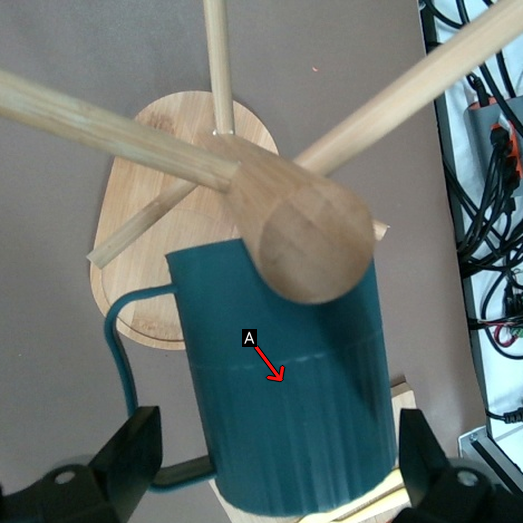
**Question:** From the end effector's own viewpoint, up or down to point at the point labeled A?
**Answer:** up

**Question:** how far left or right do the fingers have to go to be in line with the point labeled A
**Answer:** right by 0.002 m

